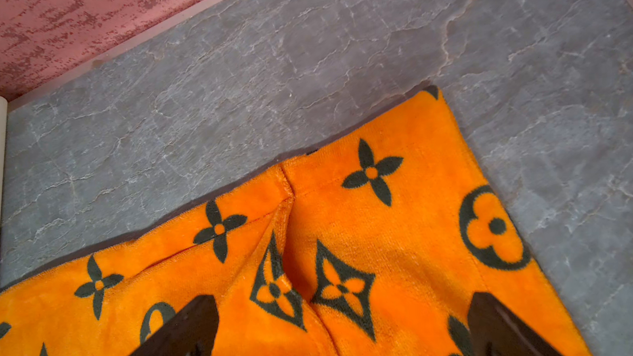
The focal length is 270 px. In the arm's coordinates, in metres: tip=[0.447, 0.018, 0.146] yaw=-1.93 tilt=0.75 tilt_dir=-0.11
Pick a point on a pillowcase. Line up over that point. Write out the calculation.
Pillowcase: at (375, 238)
Going straight down, the gripper lands at: (377, 269)
Gap right in the image ≈ -0.001 m
Gap up in the image ≈ 0.023 m
Image right, in the arm's axes = (cos(yaw), sin(yaw)) = (cos(-1.93), sin(-1.93)) = (-0.352, -0.936)
Image up, in the arm's axes = (-sin(yaw), cos(yaw)) = (0.936, -0.352)
Move = gap right * image right + gap up * image up = -0.001 * (-0.352, -0.936) + 0.023 * (0.936, -0.352) = (0.022, -0.007) m
New position = tip + move = (0.447, 0.018) + (0.022, -0.007) = (0.469, 0.011) m
Distance to move = sqrt(0.022^2 + (-0.007)^2) = 0.023 m
Lined up to begin with (within 0.02 m)? 0.023 >= 0.02, so no
